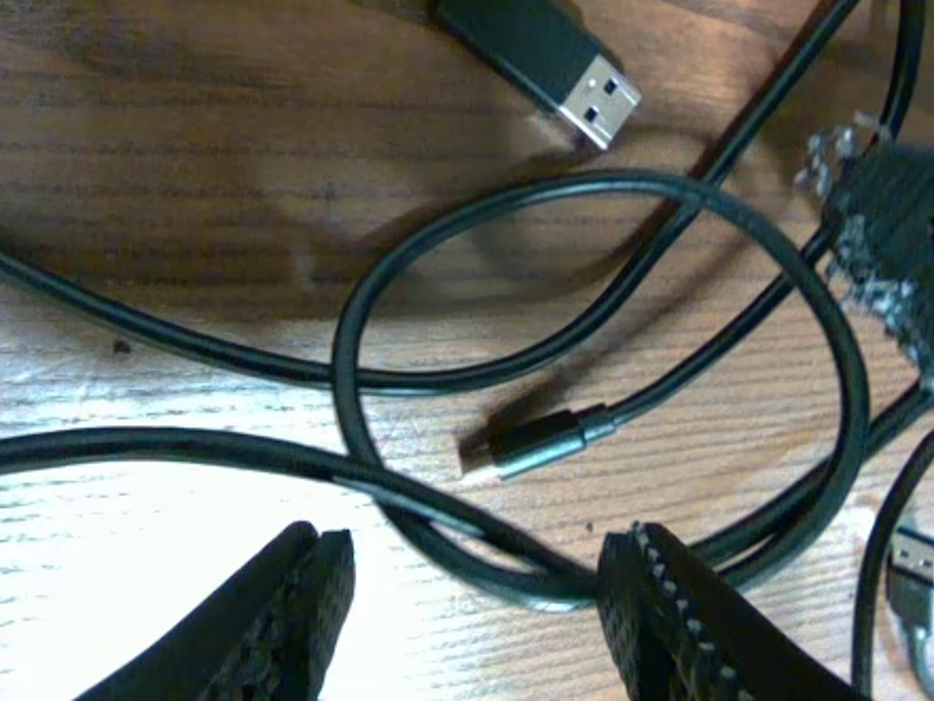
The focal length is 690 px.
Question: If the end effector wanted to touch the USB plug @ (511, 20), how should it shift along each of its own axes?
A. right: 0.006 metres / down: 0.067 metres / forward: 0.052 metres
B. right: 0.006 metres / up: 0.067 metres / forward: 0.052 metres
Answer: B.

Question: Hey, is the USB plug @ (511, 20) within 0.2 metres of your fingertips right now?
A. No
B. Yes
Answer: B.

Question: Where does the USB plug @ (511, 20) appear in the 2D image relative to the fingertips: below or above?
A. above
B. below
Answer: A.

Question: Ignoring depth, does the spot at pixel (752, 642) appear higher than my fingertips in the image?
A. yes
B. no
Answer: B.

